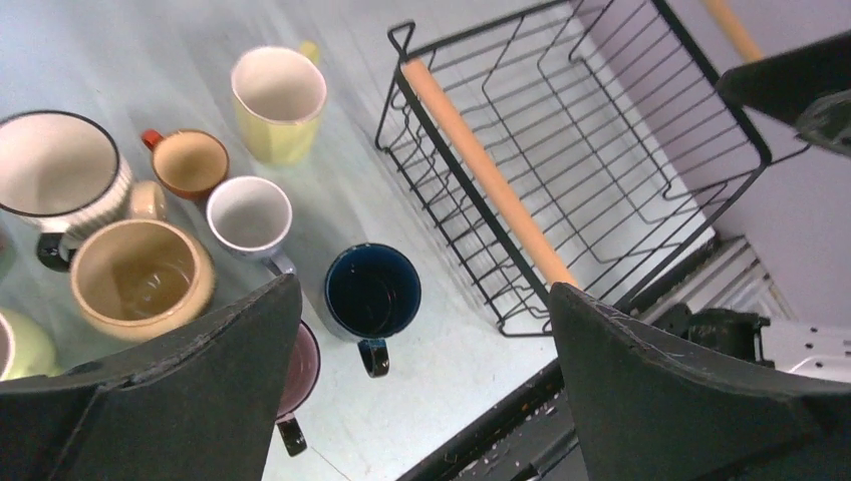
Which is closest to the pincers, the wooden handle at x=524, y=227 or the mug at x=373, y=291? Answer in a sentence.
The closer one is the wooden handle.
